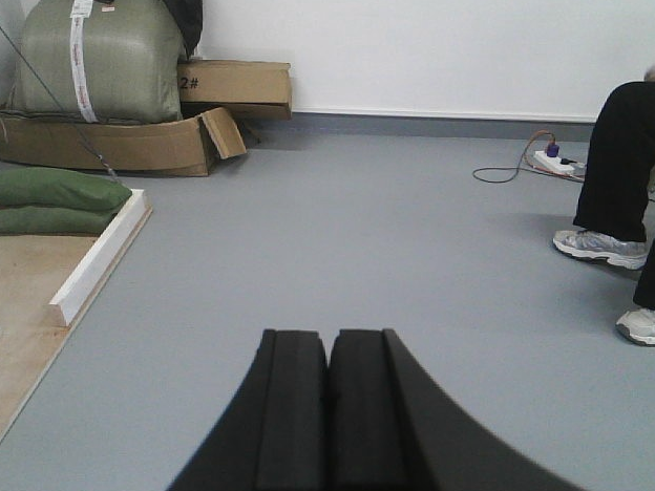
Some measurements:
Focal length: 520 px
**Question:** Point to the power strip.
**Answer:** (x=555, y=159)

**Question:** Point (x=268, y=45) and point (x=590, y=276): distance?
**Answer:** 1.74 meters

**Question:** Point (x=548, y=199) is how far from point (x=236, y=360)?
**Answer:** 1.48 meters

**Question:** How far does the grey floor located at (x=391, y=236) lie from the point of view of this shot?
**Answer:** 1.88 meters

